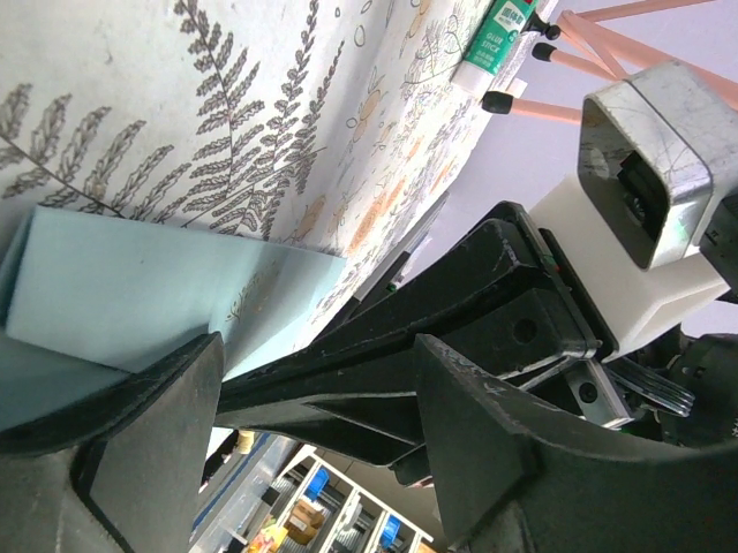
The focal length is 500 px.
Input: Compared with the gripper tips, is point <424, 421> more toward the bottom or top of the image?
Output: bottom
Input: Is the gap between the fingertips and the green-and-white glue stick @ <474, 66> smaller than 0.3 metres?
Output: yes
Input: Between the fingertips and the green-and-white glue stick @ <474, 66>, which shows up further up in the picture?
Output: the green-and-white glue stick @ <474, 66>
